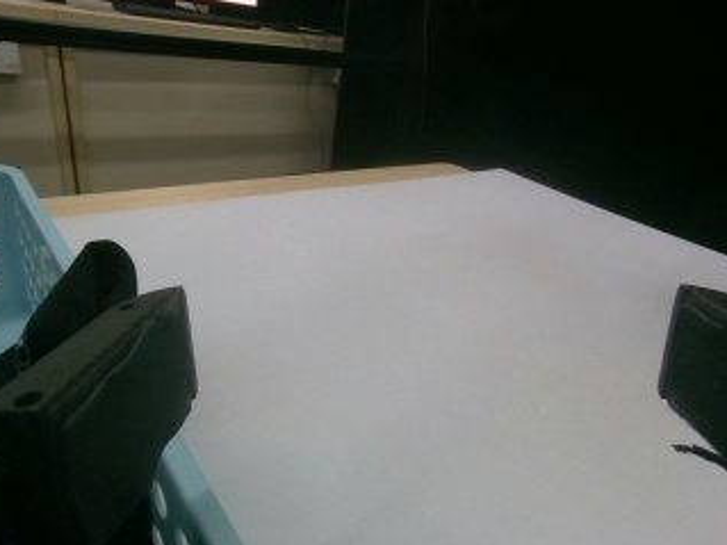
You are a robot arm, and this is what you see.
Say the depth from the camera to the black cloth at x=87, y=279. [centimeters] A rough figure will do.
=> 13 cm
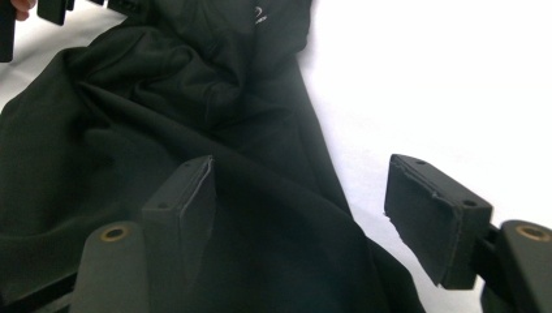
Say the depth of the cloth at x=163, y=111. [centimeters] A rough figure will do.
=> 19 cm
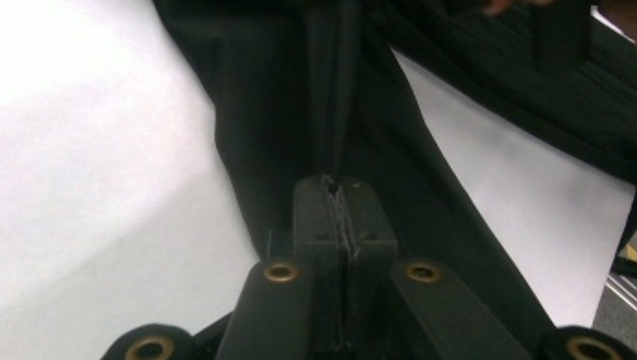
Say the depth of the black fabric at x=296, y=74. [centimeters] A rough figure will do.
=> 18 cm
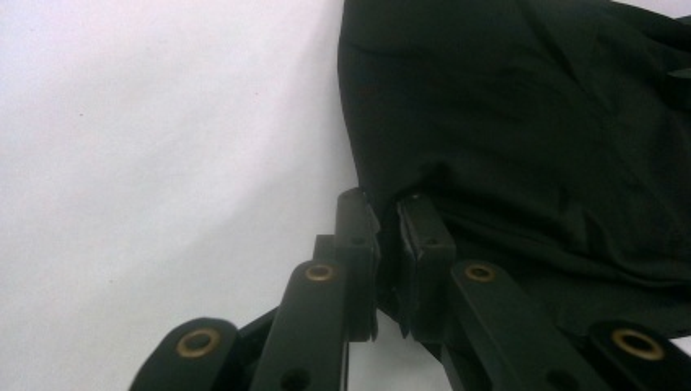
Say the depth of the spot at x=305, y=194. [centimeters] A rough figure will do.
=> 13 cm
